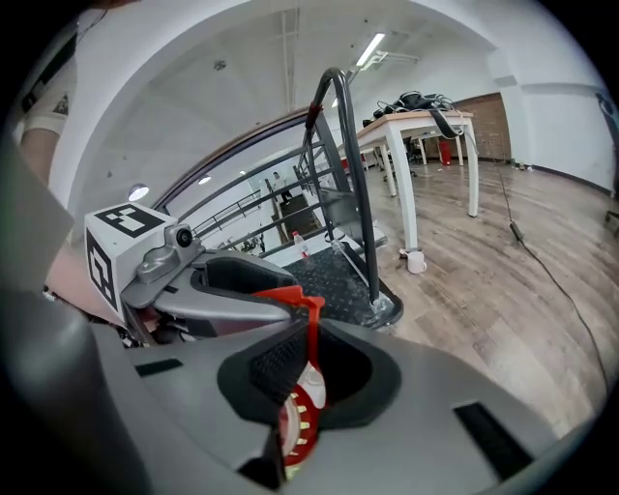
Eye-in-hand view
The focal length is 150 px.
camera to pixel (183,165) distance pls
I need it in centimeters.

~66.0 cm

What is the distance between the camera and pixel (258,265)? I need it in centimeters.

~15.7 cm

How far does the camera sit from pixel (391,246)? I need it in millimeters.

~954 mm

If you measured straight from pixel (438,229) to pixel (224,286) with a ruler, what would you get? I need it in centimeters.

~127.1 cm

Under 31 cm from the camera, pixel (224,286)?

Yes

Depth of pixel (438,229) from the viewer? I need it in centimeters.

~87.0 cm

